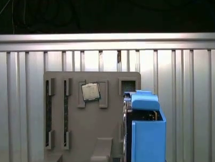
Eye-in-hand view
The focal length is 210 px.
closer to viewer the grey holder @ (86, 124) vs the disk @ (147, 135) = disk
the surface at (196, 7) distance from viewpoint (m) = 1.228
Distance (the surface at (20, 134), the disk @ (147, 135)) (m) = 0.428
additional distance the surface at (107, 8) beyond the surface at (50, 155) (m) = 0.805
the surface at (92, 7) depth (from camera) (m) = 1.274
the surface at (146, 88) → the grey holder @ (86, 124) length (m) = 0.151
spatial distance the surface at (50, 155) to the surface at (166, 25) (m) = 1.035
farther one between the surface at (146, 88) and the surface at (166, 25) = surface at (166, 25)
